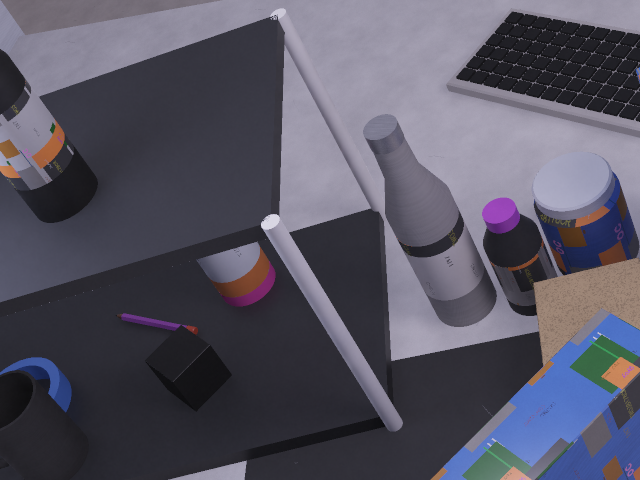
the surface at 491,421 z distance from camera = 2.4 feet
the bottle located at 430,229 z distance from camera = 3.6 feet
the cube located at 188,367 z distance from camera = 3.9 feet
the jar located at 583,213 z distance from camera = 3.6 feet
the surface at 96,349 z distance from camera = 4.4 feet
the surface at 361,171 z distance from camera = 4.2 feet
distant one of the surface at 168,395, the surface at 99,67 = The surface at 99,67
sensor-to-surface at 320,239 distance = 4.3 feet
